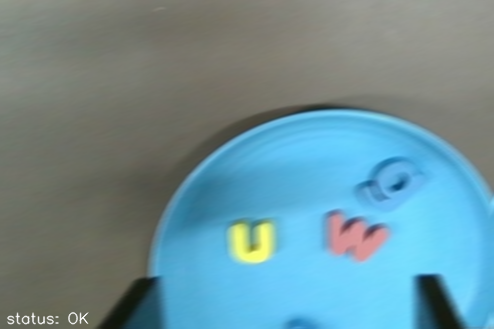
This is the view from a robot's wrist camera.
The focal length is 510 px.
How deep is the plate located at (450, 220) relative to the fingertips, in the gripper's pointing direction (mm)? 124 millimetres
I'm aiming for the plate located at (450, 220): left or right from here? Right
